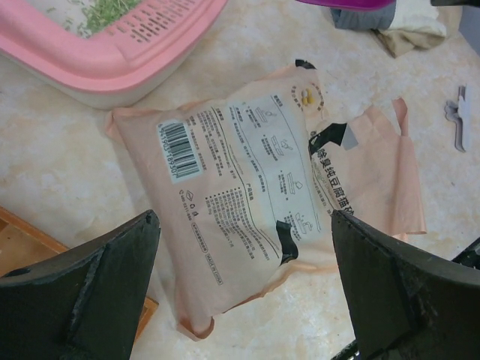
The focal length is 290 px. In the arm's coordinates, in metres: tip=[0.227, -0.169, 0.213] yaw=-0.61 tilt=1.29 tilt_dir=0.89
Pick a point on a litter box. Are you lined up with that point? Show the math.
Litter box: pixel (109, 69)
Where the gripper would land if lowered vertically: (211, 258)
Offset right in the image ≈ -0.111 m
Offset up in the image ≈ 0.163 m
Image right, in the arm's axes = (cos(yaw), sin(yaw)) = (cos(-0.61), sin(-0.61)) = (0.820, -0.573)
Image up, in the arm's axes = (-sin(yaw), cos(yaw)) = (0.573, 0.820)
Move = offset right · image right + offset up · image up = -0.111 · (0.820, -0.573) + 0.163 · (0.573, 0.820) = (0.002, 0.197) m
Target = tip + move = (0.227, -0.169) + (0.002, 0.197) = (0.229, 0.028) m
Distance to move = √(0.002² + 0.197²) = 0.197 m
Lined up (within 0.02 m)? 0.197 ≥ 0.02, so no
